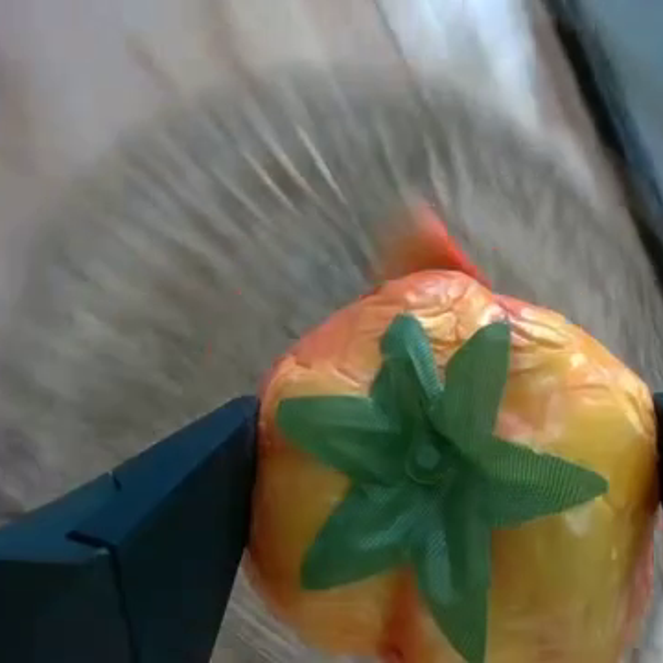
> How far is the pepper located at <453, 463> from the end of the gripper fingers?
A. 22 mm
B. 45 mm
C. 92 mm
A. 22 mm
